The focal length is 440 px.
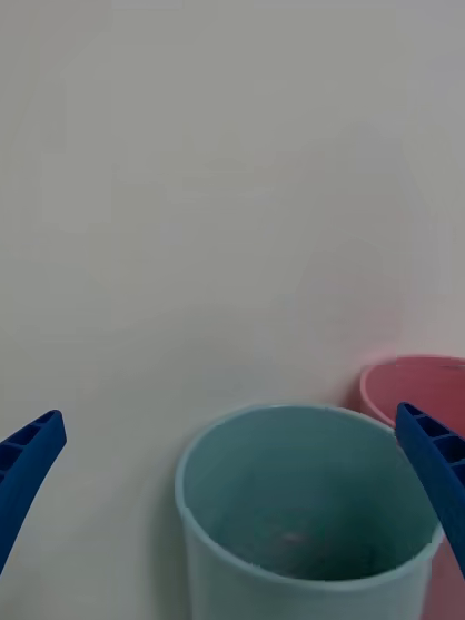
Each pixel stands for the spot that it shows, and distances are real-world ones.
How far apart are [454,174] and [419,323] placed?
152 mm

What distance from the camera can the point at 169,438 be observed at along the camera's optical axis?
32.0cm

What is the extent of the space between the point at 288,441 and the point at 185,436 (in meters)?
0.087

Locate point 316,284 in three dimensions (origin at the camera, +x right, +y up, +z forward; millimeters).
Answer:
(69, 21, 360)

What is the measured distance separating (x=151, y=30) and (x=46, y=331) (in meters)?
0.183

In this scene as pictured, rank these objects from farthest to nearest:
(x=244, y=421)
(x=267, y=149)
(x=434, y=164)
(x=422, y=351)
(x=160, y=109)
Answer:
(x=422, y=351) > (x=434, y=164) > (x=244, y=421) > (x=267, y=149) > (x=160, y=109)

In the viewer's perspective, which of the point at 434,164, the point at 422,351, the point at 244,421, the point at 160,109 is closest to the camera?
the point at 160,109

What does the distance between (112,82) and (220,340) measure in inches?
7.09

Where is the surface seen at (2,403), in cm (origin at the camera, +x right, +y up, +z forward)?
(-13.2, -5.4, 25.3)

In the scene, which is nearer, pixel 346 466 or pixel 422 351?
pixel 346 466

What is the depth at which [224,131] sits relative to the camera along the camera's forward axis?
281mm

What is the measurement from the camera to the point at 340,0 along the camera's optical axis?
0.304 meters

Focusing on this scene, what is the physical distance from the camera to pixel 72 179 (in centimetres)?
24.1

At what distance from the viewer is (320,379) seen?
1.291 feet

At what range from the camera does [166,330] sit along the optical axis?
296 millimetres

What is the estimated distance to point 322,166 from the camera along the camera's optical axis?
1.087 ft

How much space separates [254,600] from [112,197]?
23.0 cm

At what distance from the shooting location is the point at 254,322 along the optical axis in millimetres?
335

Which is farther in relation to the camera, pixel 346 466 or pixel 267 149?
pixel 346 466

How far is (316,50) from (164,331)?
225mm

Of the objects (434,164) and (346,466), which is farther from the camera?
(434,164)

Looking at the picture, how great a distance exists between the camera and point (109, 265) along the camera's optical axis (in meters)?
0.265

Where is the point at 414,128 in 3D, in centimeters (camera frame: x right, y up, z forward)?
(15.9, 15.8, 37.4)
